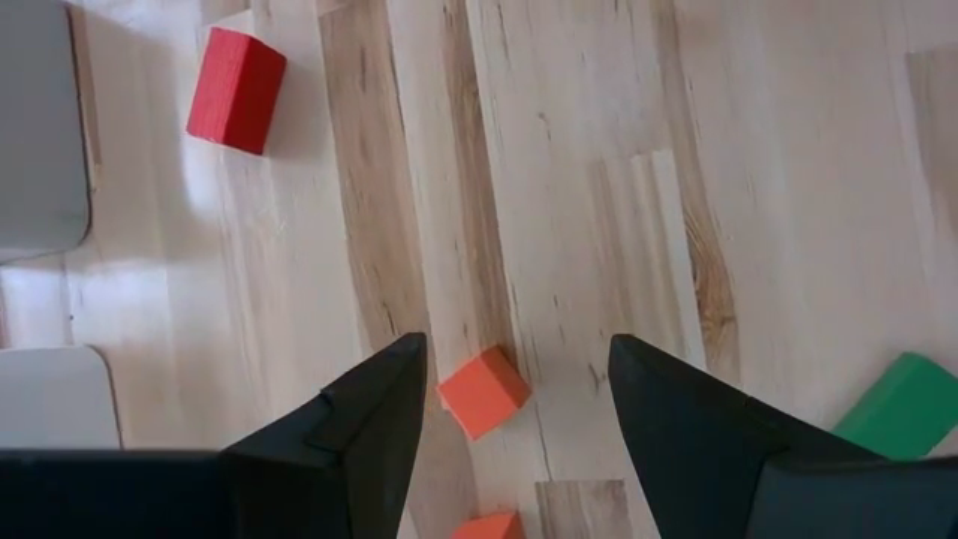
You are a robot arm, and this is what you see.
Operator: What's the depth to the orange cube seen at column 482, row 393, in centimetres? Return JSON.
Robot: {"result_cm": 21.8}
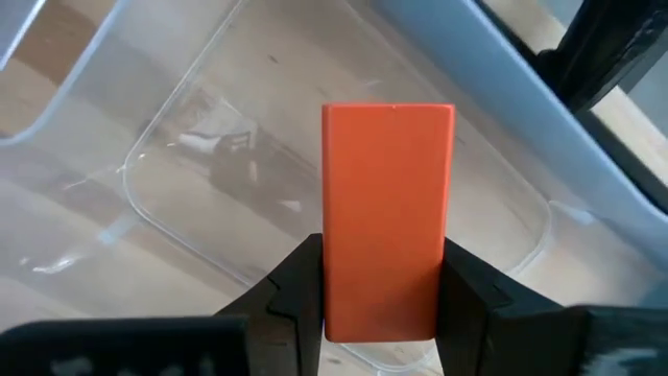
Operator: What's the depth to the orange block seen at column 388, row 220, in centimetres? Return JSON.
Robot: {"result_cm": 7.9}
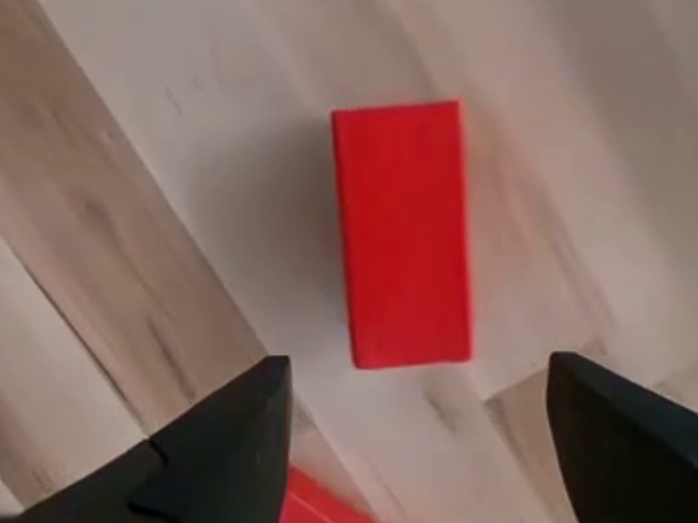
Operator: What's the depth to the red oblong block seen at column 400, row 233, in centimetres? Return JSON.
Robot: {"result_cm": 14.6}
